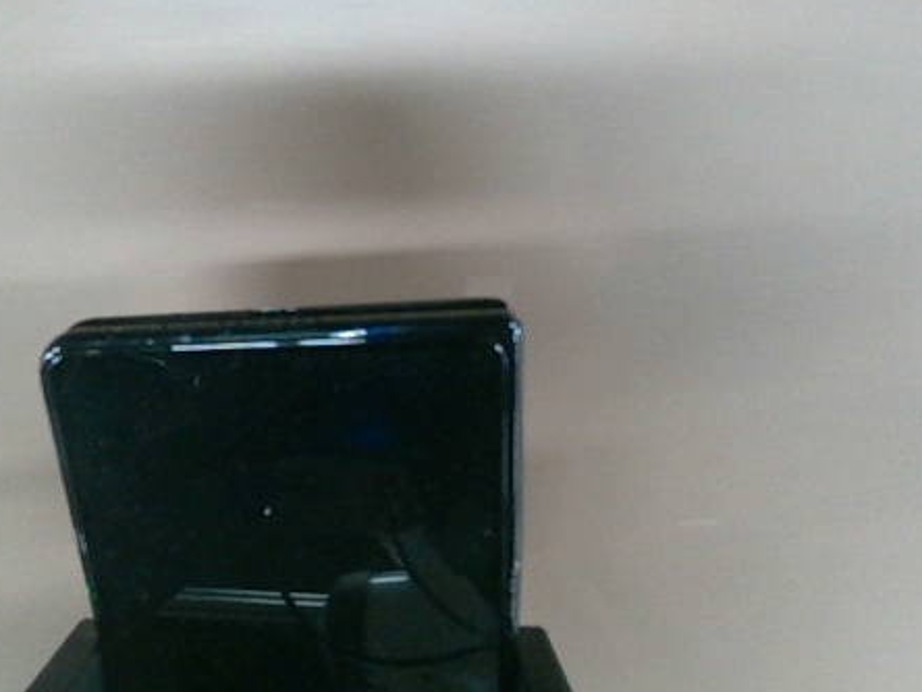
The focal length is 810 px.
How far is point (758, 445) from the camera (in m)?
0.216
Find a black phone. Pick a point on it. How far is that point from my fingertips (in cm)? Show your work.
Where the fingertips would meet: pixel (319, 655), depth ≈ 16.4 cm
Black phone: pixel (291, 478), depth ≈ 12.5 cm
Ahead = object depth - fingertip depth = 12.5 - 16.4 = -3.9 cm
Right of the fingertips ≈ -0.2 cm
Down from the fingertips ≈ -4.2 cm
Straight-line distance = √(ahead² + right² + down²) = √((-3.9)² + (-0.2)² + (-4.2)²) = 5.7 cm
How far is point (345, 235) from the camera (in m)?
0.197
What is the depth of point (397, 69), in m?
0.183
